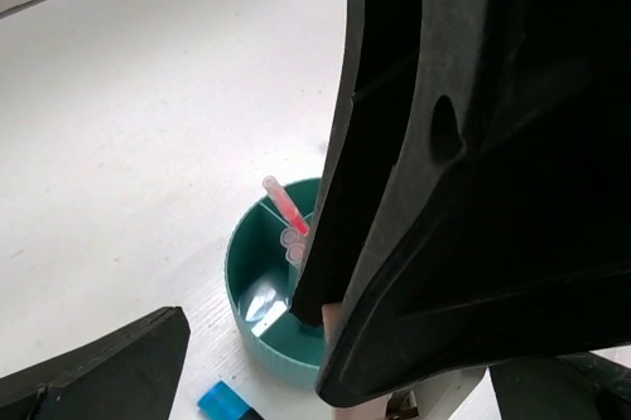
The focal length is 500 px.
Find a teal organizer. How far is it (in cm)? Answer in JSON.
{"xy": [261, 280], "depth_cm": 40.2}
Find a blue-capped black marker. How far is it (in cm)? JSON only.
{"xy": [227, 410], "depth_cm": 36.3}
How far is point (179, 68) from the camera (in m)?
0.533
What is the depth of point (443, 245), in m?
0.078
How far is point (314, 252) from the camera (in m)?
0.120
